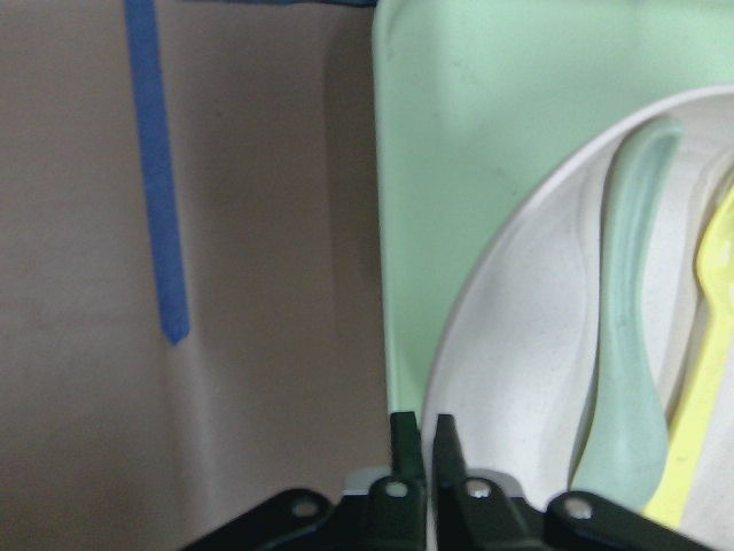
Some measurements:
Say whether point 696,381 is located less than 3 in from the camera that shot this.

No

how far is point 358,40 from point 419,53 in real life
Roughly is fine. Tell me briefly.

That's roughly 1 in.

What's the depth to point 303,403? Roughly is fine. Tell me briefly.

Point 303,403 sits about 8 in away.

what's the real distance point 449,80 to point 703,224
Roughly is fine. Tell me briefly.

Approximately 4 in.

